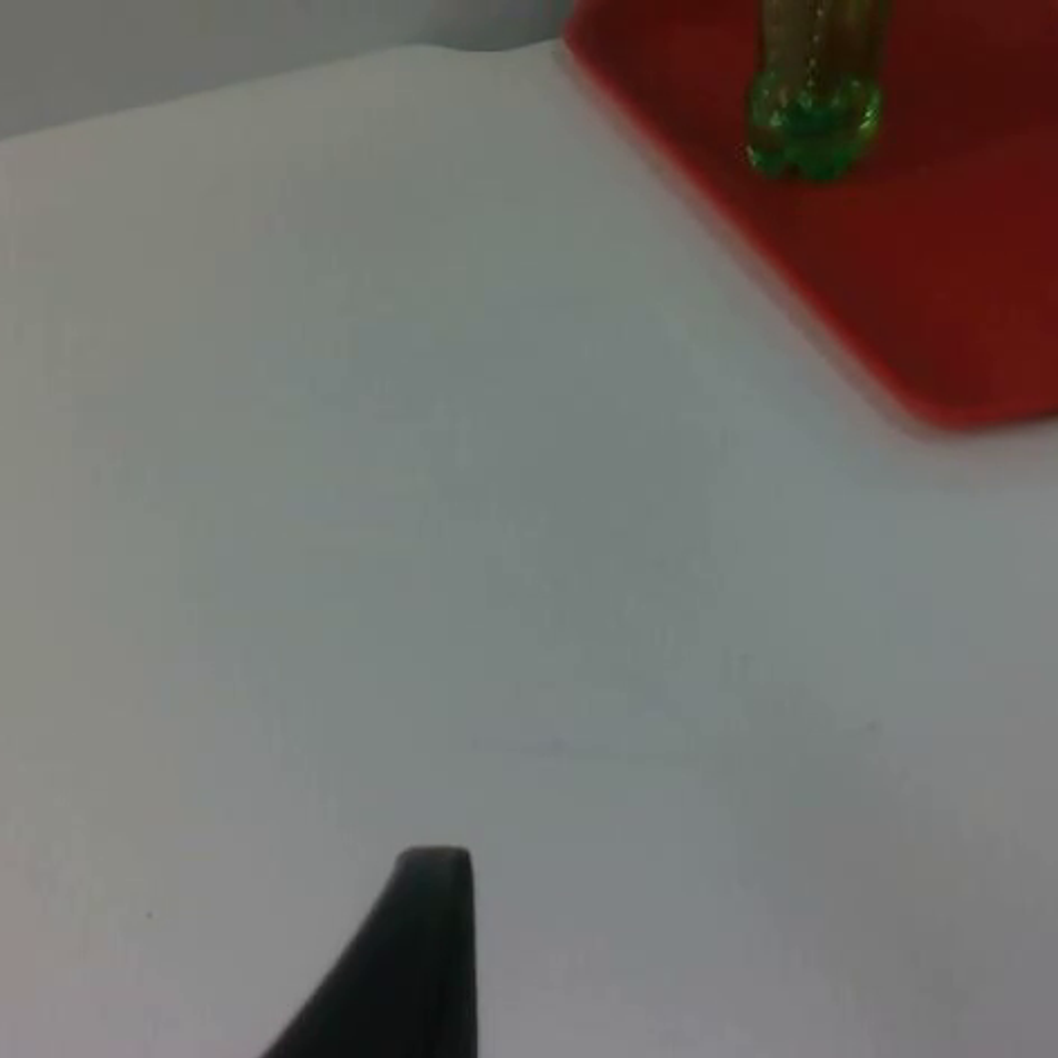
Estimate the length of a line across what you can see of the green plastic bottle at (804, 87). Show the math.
Actual size ≈ 5.7 cm
Edges: (752, 84), (879, 92)
Size in pixels = √((879 − 752)² + (92 − 84)²) = 127 px
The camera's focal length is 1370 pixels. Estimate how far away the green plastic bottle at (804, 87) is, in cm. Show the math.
Depth = focal length × actual size ÷ size in pixels = 1370 × 5.7 ÷ 127 = 61.5 cm
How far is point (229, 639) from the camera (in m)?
0.494
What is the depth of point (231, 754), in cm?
46.4
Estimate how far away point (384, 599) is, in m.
0.502
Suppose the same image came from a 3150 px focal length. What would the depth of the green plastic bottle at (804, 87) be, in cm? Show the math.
Depth = focal length × actual size ÷ size in pixels = 3150 × 5.7 ÷ 127 = 141.4 cm
